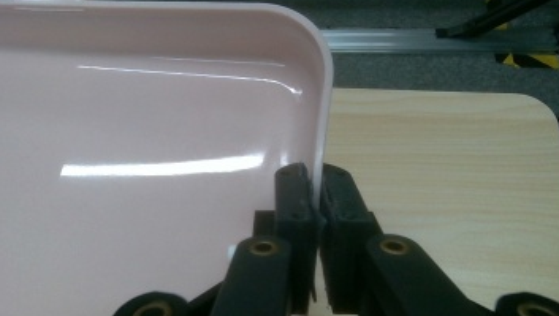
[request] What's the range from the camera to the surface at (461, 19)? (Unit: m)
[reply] About 1.066 m from the camera.
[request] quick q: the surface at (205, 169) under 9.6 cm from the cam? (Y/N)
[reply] N.
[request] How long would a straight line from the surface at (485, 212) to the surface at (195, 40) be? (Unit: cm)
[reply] About 21.1 cm, straight-line.
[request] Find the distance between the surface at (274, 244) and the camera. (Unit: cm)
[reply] I'd estimate 7.2 cm.
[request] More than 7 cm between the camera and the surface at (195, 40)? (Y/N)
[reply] Y.
